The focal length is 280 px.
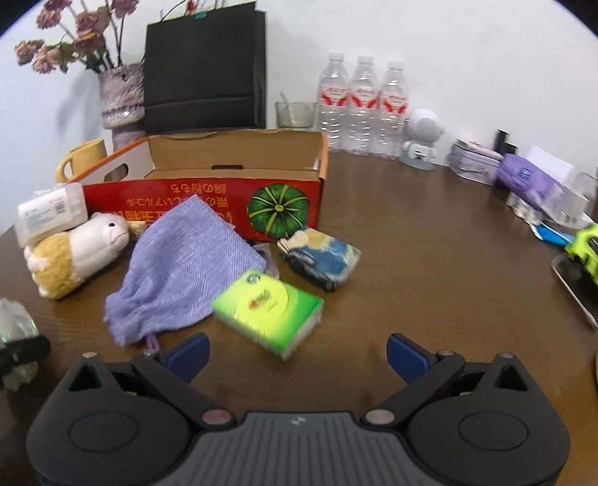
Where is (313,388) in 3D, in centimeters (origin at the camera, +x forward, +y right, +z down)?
(16.7, 0.8, 7.7)

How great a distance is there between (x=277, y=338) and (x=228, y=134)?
382 mm

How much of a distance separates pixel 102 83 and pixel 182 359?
673 millimetres

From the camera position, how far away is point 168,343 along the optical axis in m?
0.182

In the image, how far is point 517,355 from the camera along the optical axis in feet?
0.591

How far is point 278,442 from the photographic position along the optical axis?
4.8 centimetres

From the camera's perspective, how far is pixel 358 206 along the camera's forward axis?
0.362 m

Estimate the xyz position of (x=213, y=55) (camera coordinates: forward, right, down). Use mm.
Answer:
(393, -165, -402)

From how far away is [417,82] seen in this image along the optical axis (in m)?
0.478

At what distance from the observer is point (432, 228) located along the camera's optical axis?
1.086ft

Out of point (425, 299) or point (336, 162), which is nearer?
point (425, 299)

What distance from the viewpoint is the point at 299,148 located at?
0.429 m

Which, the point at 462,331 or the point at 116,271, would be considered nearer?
the point at 462,331

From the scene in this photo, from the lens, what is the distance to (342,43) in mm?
446

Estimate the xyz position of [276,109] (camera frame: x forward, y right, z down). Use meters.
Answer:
(0.529, -0.051, -0.343)

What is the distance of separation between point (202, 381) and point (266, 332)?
0.055 meters

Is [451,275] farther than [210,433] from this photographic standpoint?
Yes

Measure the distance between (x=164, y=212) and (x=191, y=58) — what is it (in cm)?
37.9

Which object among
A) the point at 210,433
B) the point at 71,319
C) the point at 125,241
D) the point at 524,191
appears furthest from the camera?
the point at 524,191

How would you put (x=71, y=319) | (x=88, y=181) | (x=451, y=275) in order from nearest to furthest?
(x=71, y=319), (x=451, y=275), (x=88, y=181)

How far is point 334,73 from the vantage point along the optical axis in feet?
1.525

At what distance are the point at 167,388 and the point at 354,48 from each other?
653 mm

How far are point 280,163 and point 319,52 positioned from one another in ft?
0.980
